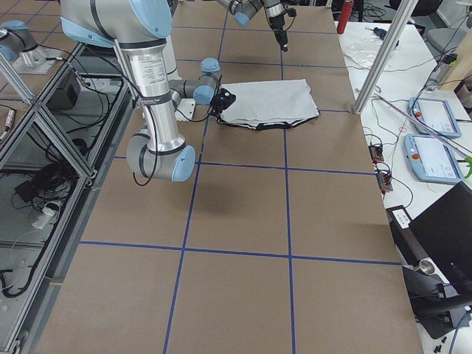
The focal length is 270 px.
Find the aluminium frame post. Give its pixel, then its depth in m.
(405, 12), 1.013 m
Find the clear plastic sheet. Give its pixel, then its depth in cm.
(364, 50), 197.2 cm
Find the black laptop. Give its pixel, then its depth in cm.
(444, 228), 87.0 cm
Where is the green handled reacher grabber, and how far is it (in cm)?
(408, 117), 153.8 cm
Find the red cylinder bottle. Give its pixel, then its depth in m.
(346, 12), 1.976 m
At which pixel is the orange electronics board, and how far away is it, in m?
(376, 154), 1.381 m
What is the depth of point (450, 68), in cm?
162.5
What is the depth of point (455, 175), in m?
1.321
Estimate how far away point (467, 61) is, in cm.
155.7
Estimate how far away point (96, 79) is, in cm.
281.6
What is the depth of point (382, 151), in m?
1.371
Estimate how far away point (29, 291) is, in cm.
161.0
